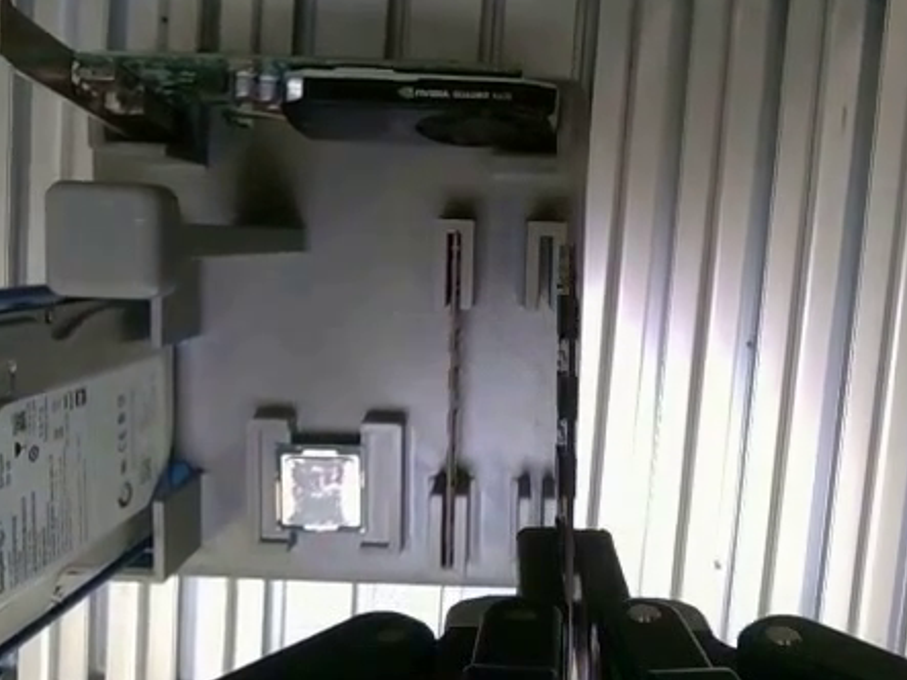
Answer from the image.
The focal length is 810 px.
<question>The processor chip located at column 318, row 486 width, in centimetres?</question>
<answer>Roughly 3.6 centimetres</answer>
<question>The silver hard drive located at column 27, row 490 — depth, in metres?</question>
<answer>Roughly 0.243 metres</answer>
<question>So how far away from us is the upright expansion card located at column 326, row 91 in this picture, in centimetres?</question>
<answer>Roughly 25.7 centimetres</answer>
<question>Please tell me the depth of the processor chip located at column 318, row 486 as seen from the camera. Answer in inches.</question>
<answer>Roughly 13.1 inches</answer>
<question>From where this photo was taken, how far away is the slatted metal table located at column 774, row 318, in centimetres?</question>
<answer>Roughly 34.3 centimetres</answer>
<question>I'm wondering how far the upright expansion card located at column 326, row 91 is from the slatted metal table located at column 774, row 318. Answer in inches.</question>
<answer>Roughly 8.1 inches</answer>
